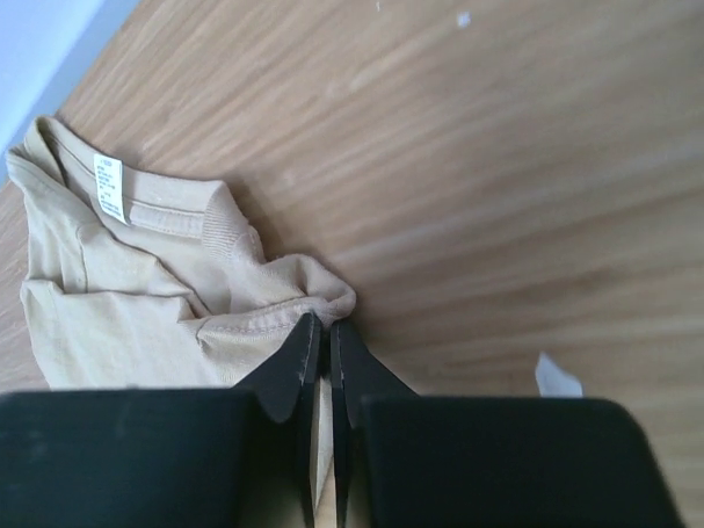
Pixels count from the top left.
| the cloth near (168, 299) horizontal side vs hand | left |
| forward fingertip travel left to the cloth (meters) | 0.039 |
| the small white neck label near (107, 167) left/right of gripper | left |
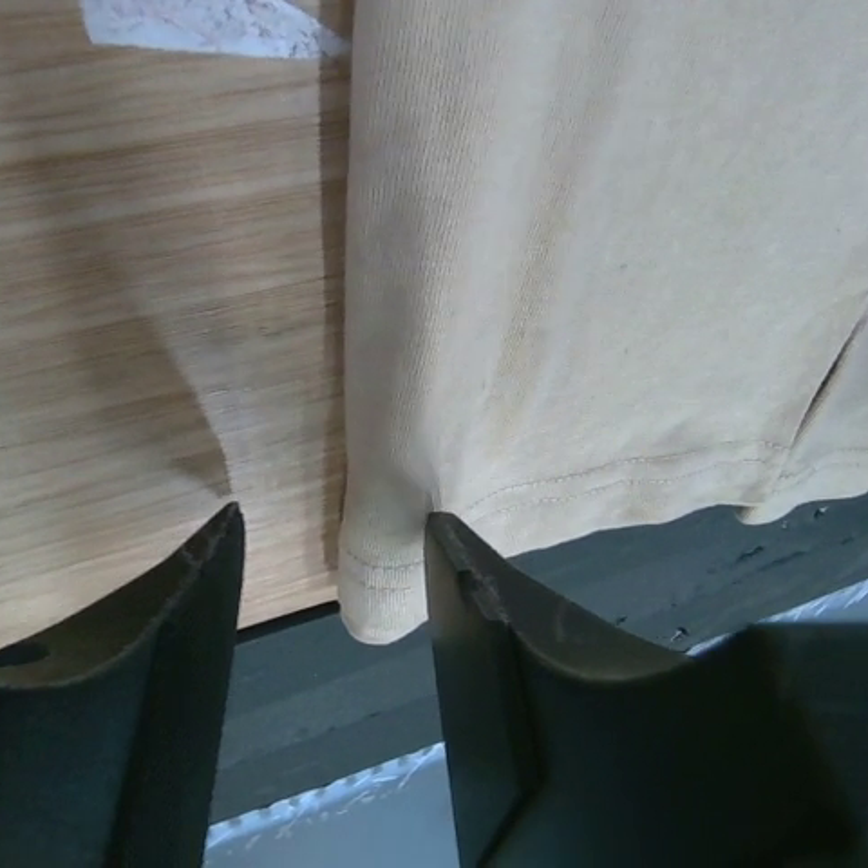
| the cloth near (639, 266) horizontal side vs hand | right |
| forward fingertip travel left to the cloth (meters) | 0.040 |
